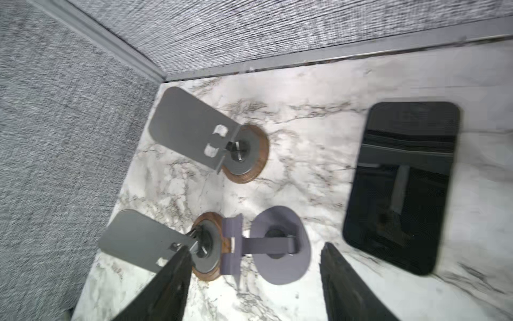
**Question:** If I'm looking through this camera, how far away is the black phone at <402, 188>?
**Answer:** 169 millimetres.

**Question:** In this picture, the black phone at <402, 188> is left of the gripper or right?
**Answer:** Right.

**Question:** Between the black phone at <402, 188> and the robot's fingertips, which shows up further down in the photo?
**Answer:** The robot's fingertips.

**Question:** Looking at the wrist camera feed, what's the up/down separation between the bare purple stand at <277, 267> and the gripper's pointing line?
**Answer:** 128 millimetres down.

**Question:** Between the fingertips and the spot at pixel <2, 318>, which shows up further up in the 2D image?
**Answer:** The fingertips.

